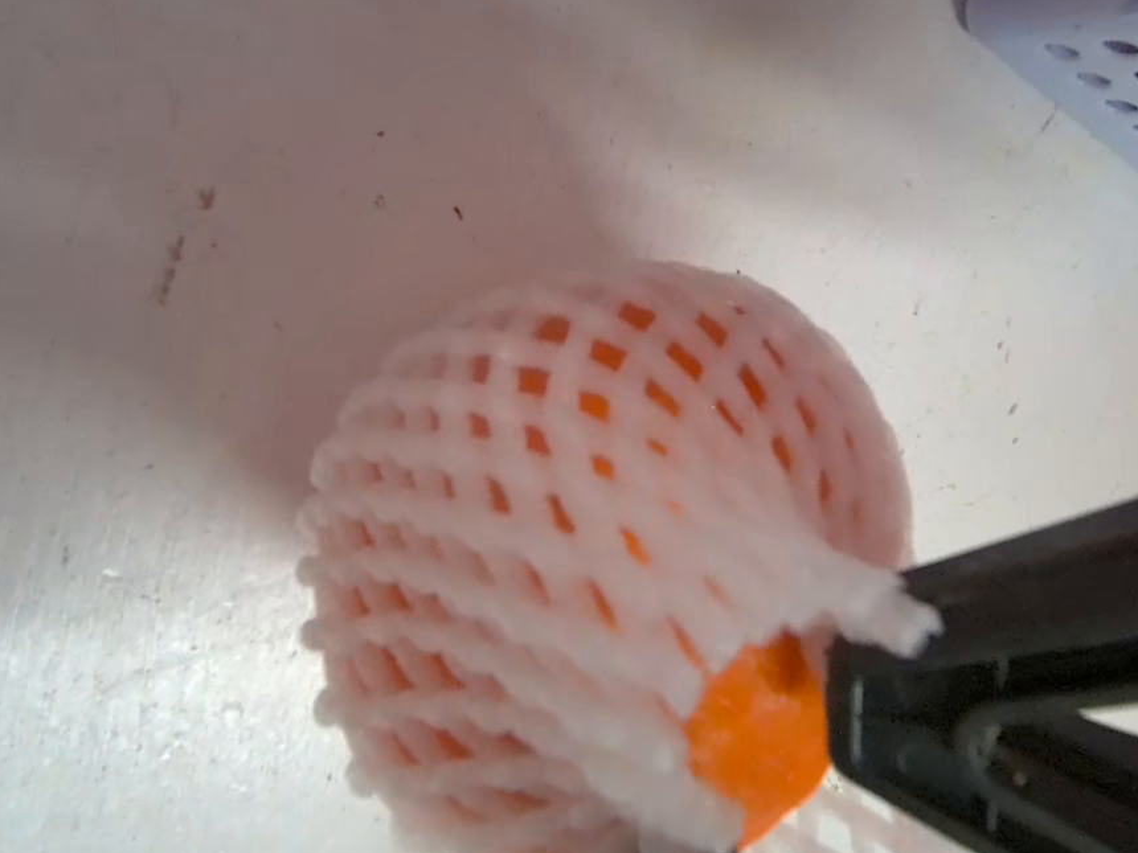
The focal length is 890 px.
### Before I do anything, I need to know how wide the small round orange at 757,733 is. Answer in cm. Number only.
1.7

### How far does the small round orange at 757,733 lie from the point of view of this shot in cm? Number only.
9.6

